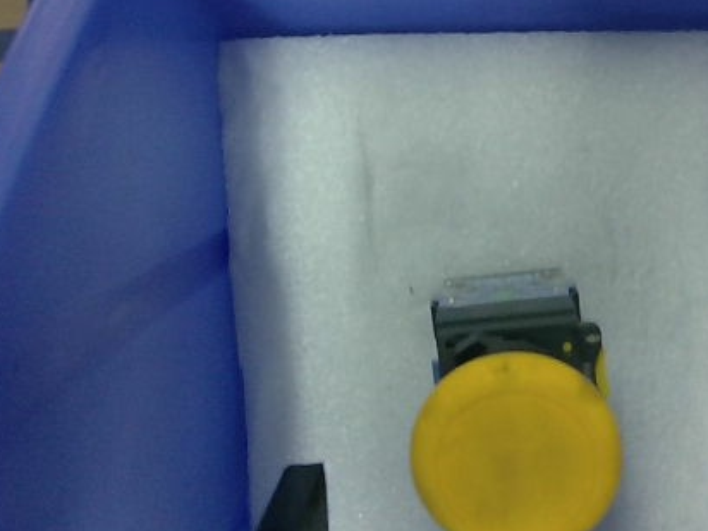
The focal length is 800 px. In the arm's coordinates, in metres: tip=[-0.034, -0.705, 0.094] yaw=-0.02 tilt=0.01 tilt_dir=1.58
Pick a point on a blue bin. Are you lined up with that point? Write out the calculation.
Blue bin: at (74, 420)
Spot straight below the gripper: (521, 493)
Gap right in the image ≈ -0.080 m
Gap up in the image ≈ 0.023 m
Image right, in the arm's axes = (cos(yaw), sin(yaw)) = (cos(-0.02), sin(-0.02)) = (1.000, -0.020)
Image up, in the arm's axes = (-sin(yaw), cos(yaw)) = (0.020, 1.000)
Move = gap right * image right + gap up * image up = -0.080 * (1.000, -0.020) + 0.023 * (0.020, 1.000) = (-0.080, 0.025) m
New position = tip + move = (-0.034, -0.705) + (-0.080, 0.025) = (-0.114, -0.680) m
Length of the move = sqrt((-0.080)^2 + 0.025^2) = 0.084 m
Lined up (within 0.02 m)? 0.084 >= 0.02, so no
